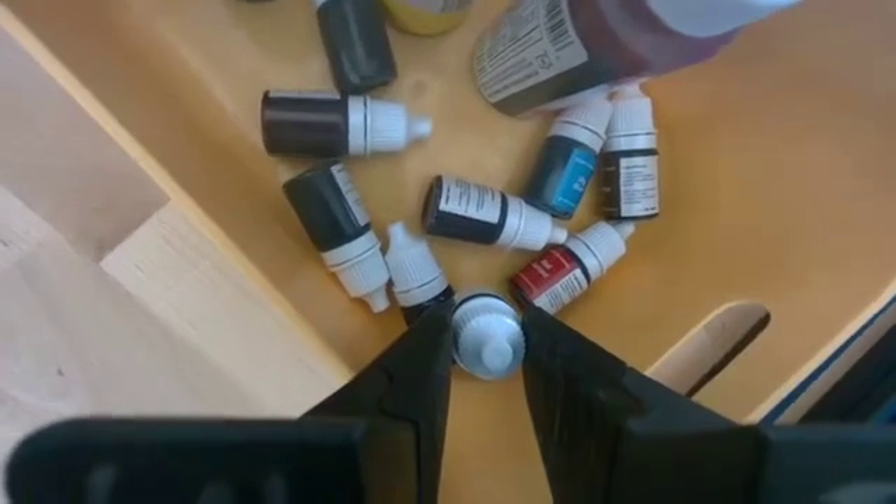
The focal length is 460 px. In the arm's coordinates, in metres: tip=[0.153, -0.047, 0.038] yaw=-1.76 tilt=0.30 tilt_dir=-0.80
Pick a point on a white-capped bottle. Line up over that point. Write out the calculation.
White-capped bottle: at (486, 336)
Spot straight below the gripper: (491, 328)
Gap right in the image ≈ -0.004 m
Gap up in the image ≈ 0.001 m
Image right, in the arm's axes = (cos(yaw), sin(yaw)) = (cos(-1.76), sin(-1.76)) = (-0.188, -0.982)
Image up, in the arm's axes = (-sin(yaw), cos(yaw)) = (0.982, -0.188)
Move = gap right × image right + gap up × image up = -0.004 × (-0.188, -0.982) + 0.001 × (0.982, -0.188) = (0.002, 0.004) m
New position = tip + move = (0.153, -0.047) + (0.002, 0.004) = (0.155, -0.043) m
Distance to move = √(0.002² + 0.004²) = 0.004 m
Already lined up (within 0.02 m)? 0.004 < 0.02, so yes
